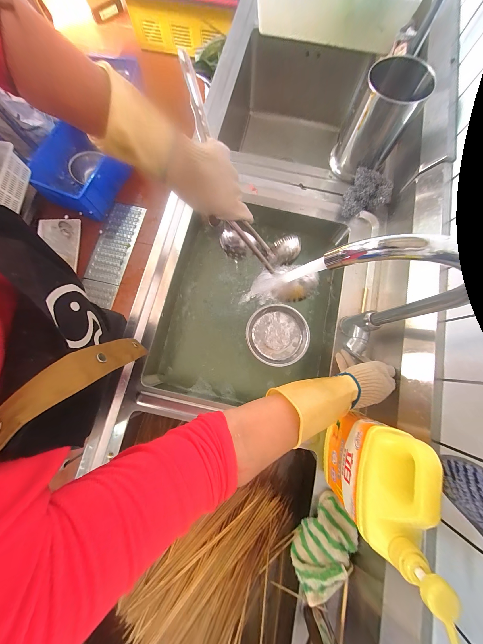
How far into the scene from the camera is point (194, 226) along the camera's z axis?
0.63m

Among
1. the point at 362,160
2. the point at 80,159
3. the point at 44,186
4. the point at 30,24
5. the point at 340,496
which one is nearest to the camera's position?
the point at 30,24

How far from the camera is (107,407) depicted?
45.2 centimetres

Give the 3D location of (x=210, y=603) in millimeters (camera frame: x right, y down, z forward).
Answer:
(-58, 535, 394)

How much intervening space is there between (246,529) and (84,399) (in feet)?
1.40

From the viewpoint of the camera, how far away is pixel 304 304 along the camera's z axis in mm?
594

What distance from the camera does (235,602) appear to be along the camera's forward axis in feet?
1.30

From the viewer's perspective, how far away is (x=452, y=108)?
45.5cm

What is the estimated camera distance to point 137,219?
4.625ft

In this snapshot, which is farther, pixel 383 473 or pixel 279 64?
pixel 279 64

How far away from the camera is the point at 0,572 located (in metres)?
0.11

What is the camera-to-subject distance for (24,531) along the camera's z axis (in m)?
0.12

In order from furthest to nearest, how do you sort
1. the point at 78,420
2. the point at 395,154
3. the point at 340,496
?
the point at 395,154
the point at 78,420
the point at 340,496

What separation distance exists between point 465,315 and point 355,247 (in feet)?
0.89

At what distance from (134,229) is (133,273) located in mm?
313

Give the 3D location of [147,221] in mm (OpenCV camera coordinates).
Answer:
(-644, -693, 1425)

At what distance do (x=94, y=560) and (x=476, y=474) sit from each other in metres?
0.36

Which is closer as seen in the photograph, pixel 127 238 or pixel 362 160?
pixel 362 160

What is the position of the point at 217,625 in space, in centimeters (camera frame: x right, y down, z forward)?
(-4.5, 57.1, 39.0)

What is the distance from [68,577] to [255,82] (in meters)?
1.25

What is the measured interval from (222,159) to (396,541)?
540mm

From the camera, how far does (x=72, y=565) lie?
0.409 feet

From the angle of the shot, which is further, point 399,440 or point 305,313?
point 305,313
